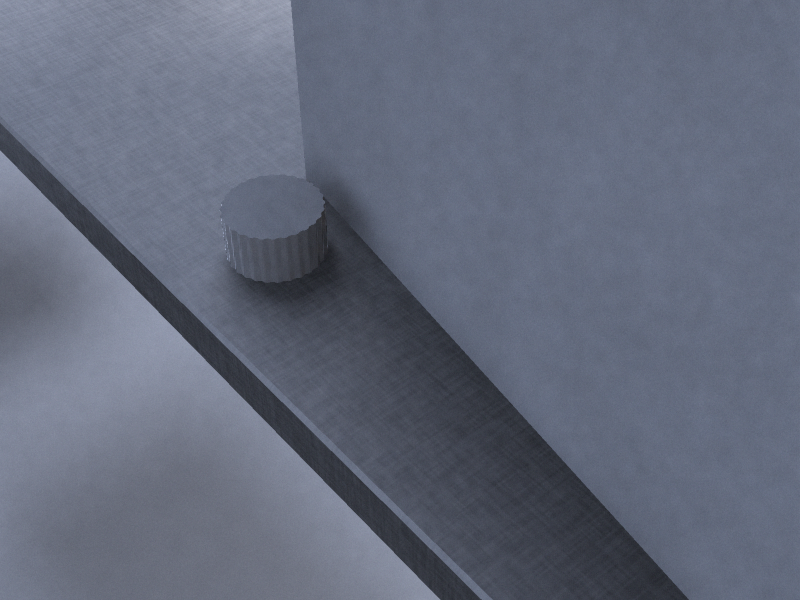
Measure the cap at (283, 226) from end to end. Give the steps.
Physical size ≈ 4.5 cm
Endpoints: (224, 236), (325, 220)
Size in pixels = √((325 - 224)² + (236 - 220)²) = 102 px
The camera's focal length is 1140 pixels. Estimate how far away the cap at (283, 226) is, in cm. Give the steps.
Depth = focal length · physical size / size in pixels = 1140 · 4.5 / 102 = 50.3 cm
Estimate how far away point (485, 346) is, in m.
0.46
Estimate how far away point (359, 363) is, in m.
0.47
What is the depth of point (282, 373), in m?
0.47
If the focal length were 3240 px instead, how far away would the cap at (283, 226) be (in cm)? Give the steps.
Depth = focal length · physical size / size in pixels = 3240 · 4.5 / 102 = 142.9 cm
